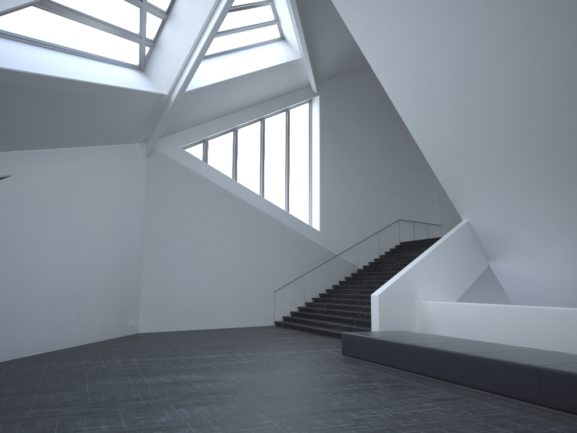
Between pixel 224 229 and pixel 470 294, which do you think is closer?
pixel 224 229

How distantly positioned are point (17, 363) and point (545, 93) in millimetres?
11486

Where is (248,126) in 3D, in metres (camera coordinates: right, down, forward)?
(-1.58, -3.53, 19.61)

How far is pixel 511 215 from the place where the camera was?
14.6m

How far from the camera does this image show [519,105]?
35.2ft

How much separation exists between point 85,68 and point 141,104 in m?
2.51

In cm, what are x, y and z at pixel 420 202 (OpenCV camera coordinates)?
(667, -73, 2523)

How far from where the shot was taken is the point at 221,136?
18.7m

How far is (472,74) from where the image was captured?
36.2 ft

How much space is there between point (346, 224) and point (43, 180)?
1333 cm

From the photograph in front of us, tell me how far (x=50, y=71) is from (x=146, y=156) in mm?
6613

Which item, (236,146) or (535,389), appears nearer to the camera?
(535,389)

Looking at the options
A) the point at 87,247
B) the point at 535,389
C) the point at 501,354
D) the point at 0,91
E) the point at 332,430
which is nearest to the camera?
the point at 332,430

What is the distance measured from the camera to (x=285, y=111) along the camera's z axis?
68.5 feet

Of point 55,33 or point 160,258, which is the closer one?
point 55,33

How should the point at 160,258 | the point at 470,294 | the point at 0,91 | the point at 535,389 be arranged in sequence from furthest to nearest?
the point at 470,294
the point at 160,258
the point at 0,91
the point at 535,389

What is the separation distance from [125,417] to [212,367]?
3472mm

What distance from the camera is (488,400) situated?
6.46 m

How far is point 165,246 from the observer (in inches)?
639

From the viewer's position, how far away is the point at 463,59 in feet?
35.6

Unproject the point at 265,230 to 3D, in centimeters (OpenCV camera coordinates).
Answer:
(-88, 54, 1885)

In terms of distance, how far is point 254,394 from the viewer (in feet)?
22.3

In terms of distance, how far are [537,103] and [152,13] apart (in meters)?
9.37
